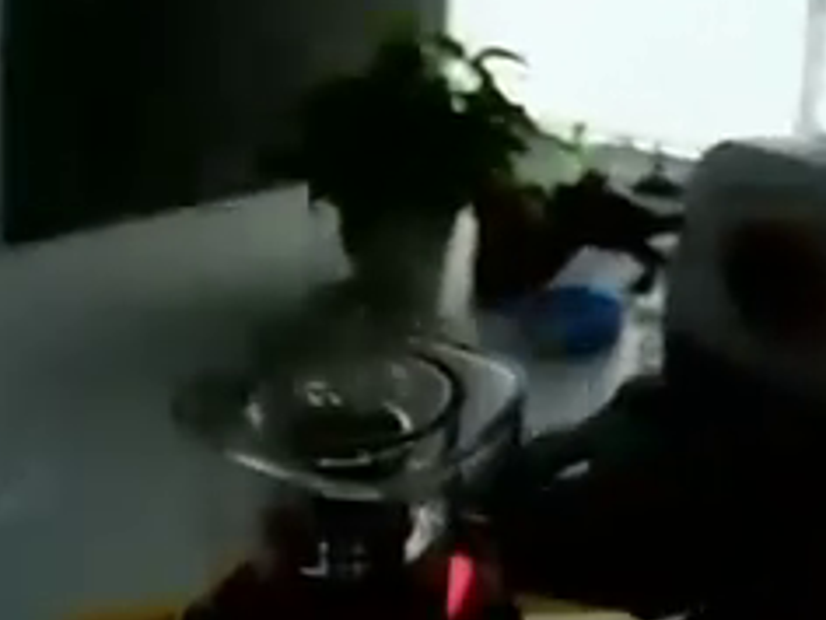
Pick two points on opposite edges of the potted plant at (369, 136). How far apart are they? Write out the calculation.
Actual span ≈ 25.4 cm
Opposite edges: (305, 98), (475, 201)
Span in the image = √((475 − 305)² + (201 − 98)²) = 199 px
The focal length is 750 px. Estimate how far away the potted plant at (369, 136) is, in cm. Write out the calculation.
Depth = focal length × actual span / span in the image = 750 × 25.4 / 199 = 95.7 cm
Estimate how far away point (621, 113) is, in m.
2.07
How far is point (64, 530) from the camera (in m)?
0.47
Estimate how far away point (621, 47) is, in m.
2.01
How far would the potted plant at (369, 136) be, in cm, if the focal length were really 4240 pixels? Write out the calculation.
Depth = focal length × actual span / span in the image = 4240 × 25.4 / 199 = 541.2 cm
